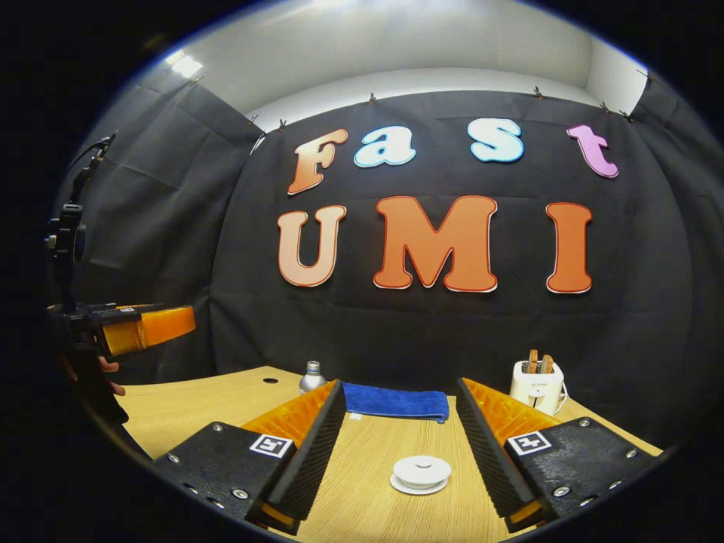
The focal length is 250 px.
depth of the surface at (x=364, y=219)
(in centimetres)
roughly 75 centimetres
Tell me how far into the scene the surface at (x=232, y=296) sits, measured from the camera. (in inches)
roughly 36 inches
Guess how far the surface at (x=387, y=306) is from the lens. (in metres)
roughly 0.69 metres
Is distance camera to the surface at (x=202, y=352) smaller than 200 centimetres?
yes
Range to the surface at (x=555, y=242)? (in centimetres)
roughly 51 centimetres
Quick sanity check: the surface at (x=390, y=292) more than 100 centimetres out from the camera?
no
